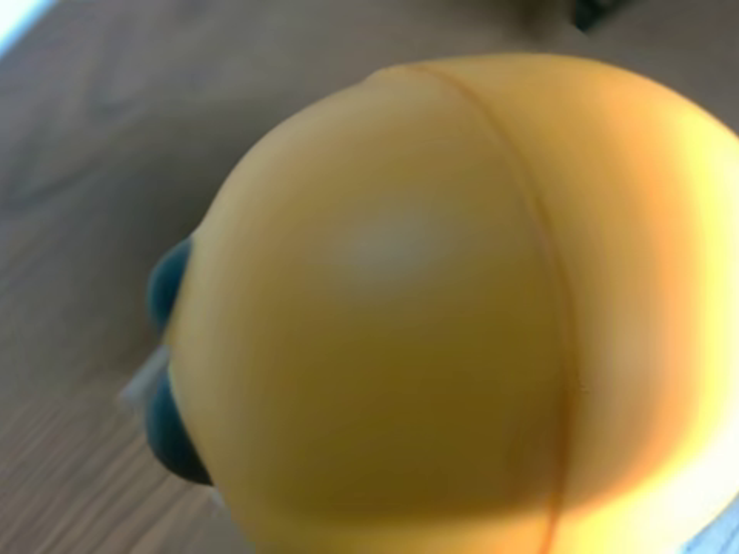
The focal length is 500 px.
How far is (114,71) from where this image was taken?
15.81 inches

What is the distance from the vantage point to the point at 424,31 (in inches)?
15.01

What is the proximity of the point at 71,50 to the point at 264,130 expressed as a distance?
17.6 centimetres

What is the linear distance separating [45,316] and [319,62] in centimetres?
26.6

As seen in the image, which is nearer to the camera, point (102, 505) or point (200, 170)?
point (102, 505)

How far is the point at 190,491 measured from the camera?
320 millimetres

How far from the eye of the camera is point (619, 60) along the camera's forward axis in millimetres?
358

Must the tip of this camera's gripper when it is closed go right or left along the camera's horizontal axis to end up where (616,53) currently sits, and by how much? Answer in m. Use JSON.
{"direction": "right", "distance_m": 0.179}

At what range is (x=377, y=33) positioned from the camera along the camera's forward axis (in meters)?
0.39

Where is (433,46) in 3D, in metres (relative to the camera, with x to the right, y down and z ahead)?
(0.049, -0.175, 0.377)

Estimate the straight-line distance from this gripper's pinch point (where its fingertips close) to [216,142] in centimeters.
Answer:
33.4

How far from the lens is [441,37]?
1.242 feet

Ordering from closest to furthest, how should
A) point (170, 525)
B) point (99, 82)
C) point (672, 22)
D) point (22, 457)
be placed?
1. point (170, 525)
2. point (22, 457)
3. point (672, 22)
4. point (99, 82)

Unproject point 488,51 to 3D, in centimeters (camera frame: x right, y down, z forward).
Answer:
(9.1, -17.1, 37.1)

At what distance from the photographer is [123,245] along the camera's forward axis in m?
0.36

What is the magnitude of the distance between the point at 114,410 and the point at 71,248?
120 mm

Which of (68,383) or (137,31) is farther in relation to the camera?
(137,31)

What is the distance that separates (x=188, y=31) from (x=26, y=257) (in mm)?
209

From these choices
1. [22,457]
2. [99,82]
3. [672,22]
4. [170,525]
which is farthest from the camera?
[99,82]

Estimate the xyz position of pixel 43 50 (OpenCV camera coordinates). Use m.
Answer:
(-0.257, -0.180, 0.413)

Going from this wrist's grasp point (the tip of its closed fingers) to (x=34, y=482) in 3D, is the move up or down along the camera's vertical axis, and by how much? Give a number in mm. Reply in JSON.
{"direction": "down", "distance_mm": 97}

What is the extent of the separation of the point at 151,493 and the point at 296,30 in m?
0.34

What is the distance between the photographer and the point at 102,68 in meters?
0.40

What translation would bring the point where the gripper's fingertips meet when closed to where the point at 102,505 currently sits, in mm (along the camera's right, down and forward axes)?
(-173, 109, 228)

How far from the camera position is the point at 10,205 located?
0.38m

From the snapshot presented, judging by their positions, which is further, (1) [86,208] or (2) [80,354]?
(1) [86,208]

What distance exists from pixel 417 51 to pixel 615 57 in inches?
5.83
